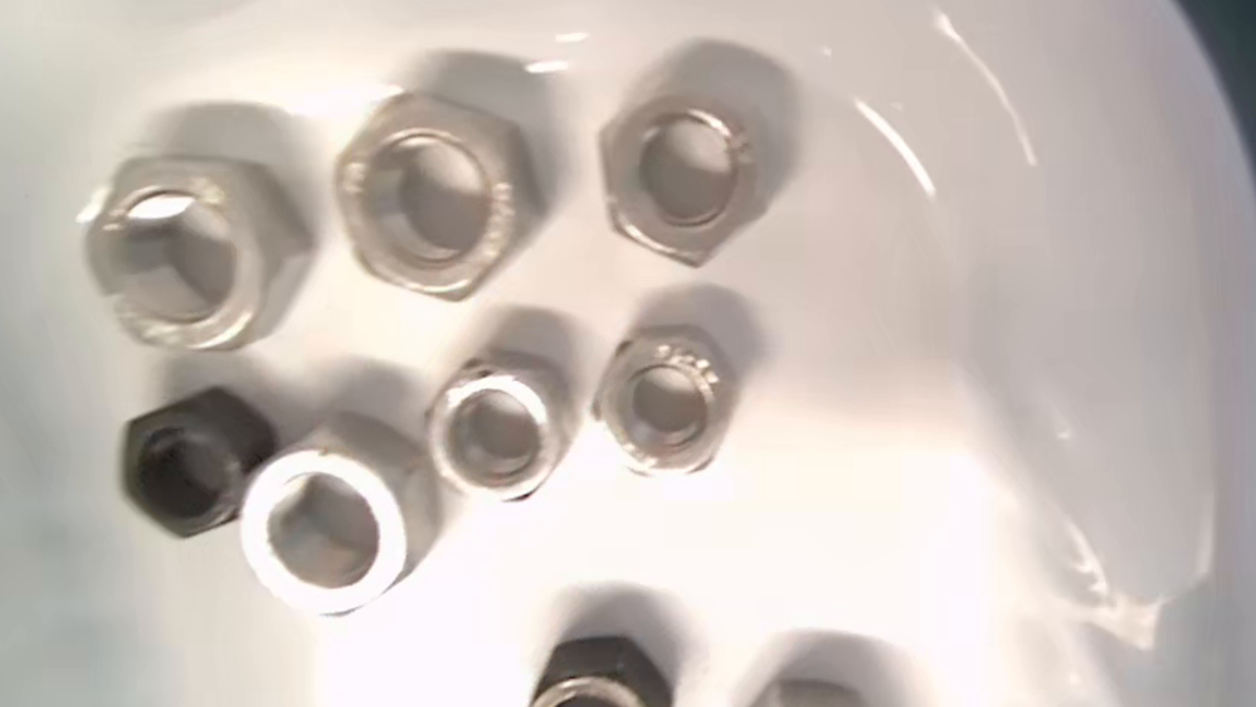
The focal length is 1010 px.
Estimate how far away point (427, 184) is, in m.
0.138
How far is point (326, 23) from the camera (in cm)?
13.4
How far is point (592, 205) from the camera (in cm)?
14.3
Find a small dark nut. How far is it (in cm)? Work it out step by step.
Position in the image: (196, 444)
Edge pixels: (144, 514), (240, 399)
Apparent size = √((240 - 144)² + (514 - 399)²) = 150 px
Real size ≈ 2.0 cm
Depth = focal length · real size / apparent size = 1010 · 2.0 / 150 = 13.5 cm
